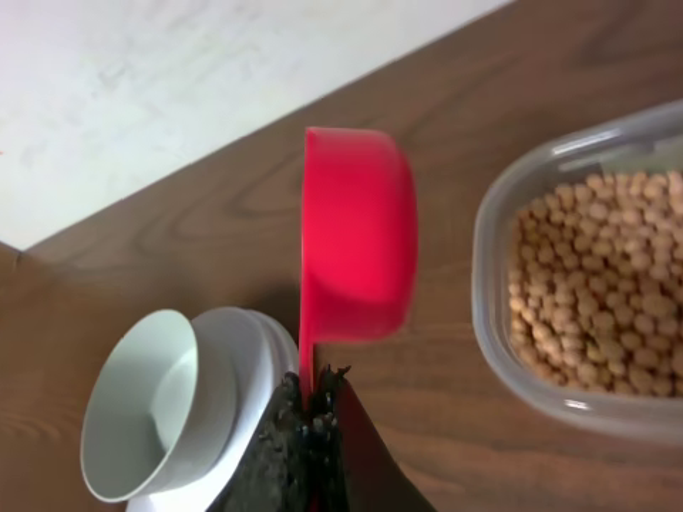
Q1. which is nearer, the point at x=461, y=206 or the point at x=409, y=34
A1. The nearer one is the point at x=461, y=206.

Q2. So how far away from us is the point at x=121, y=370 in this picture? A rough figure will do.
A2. That's 33 centimetres.

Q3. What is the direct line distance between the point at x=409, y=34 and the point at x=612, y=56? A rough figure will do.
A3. It's about 17 centimetres.

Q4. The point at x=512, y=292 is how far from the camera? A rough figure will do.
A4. Somewhere near 20 centimetres.

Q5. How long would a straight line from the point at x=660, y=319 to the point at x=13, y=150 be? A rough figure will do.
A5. Somewhere around 74 centimetres.

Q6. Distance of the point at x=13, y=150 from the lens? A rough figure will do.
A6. Roughly 61 centimetres.

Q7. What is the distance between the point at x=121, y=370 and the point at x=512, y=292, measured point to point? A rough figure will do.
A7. Around 27 centimetres.

